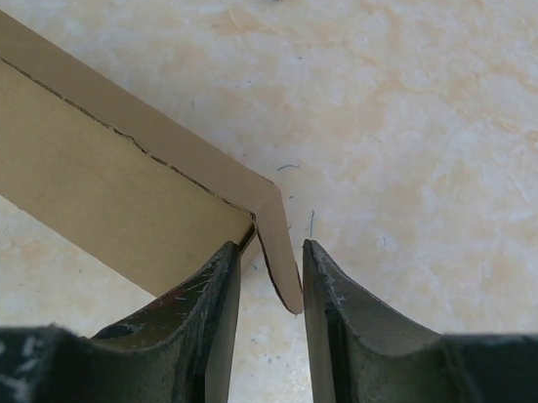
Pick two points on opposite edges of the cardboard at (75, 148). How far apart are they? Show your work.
Physical span ≈ 6.8 cm
Edges: (32, 216), (116, 85)
Apparent span = √((116 − 32)² + (216 − 85)²) = 156 px
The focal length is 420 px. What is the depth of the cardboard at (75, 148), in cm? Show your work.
Distance = focal length × physical span ÷ apparent span = 420 × 6.8 ÷ 156 = 18.3 cm
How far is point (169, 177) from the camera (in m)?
0.178
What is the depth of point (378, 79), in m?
0.404
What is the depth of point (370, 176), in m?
0.385
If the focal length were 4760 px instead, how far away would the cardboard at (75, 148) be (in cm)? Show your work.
Distance = focal length × physical span ÷ apparent span = 4760 × 6.8 ÷ 156 = 207.5 cm
